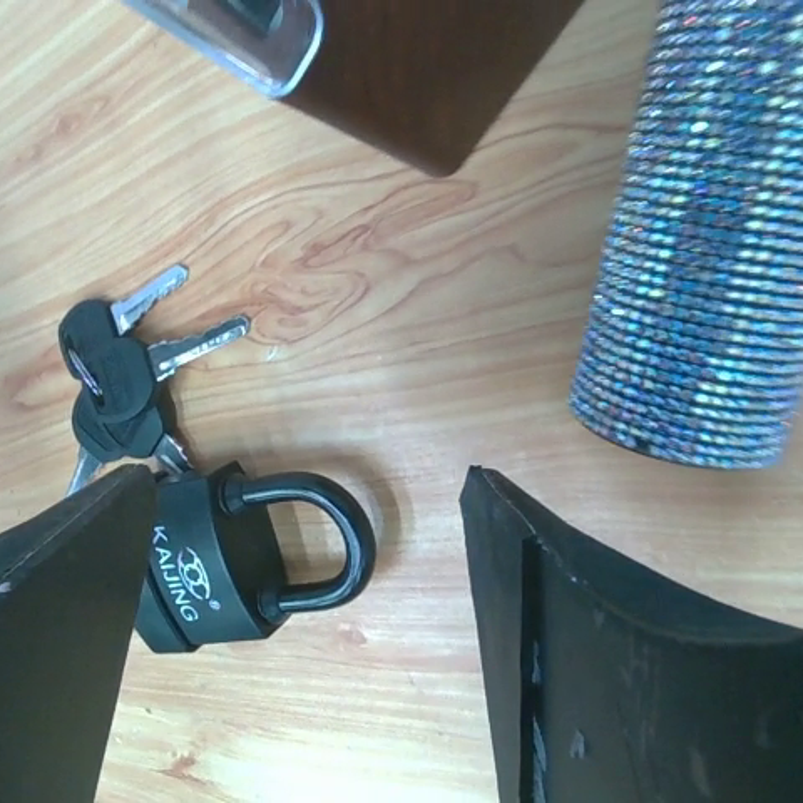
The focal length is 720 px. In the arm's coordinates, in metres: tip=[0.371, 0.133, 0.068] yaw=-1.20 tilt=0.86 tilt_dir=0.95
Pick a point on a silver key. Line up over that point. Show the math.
Silver key: at (159, 288)
Going straight down, the gripper lands at: (414, 432)
Error right in the picture ≈ -0.090 m
Error up in the picture ≈ 0.037 m
Picture right, in the arm's axes = (cos(yaw), sin(yaw)) = (cos(-1.20), sin(-1.20)) = (0.362, -0.932)
Picture up, in the arm's axes = (-sin(yaw), cos(yaw)) = (0.932, 0.362)
Move = error right × picture right + error up × picture up = -0.090 × (0.362, -0.932) + 0.037 × (0.932, 0.362) = (0.002, 0.097) m
Target = tip + move = (0.371, 0.133) + (0.002, 0.097) = (0.373, 0.230) m
Length of the move = √(0.002² + 0.097²) = 0.097 m
Already lined up (within 0.02 m)? 0.097 ≥ 0.02, so no
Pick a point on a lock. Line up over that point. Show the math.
Lock: at (223, 598)
Going straight down, the gripper lands at: (414, 432)
Error right in the picture ≈ -0.050 m
Error up in the picture ≈ -0.050 m
Picture right, in the arm's axes = (cos(yaw), sin(yaw)) = (cos(-1.20), sin(-1.20)) = (0.362, -0.932)
Picture up, in the arm's axes = (-sin(yaw), cos(yaw)) = (0.932, 0.362)
Move = error right × picture right + error up × picture up = -0.050 × (0.362, -0.932) + (-0.050) × (0.932, 0.362) = (-0.065, 0.029) m
Target = tip + move = (0.371, 0.133) + (-0.065, 0.029) = (0.306, 0.162) m
Length of the move = √((-0.065)² + 0.029²) = 0.071 m
Already lined up (within 0.02 m)? 0.071 ≥ 0.02, so no
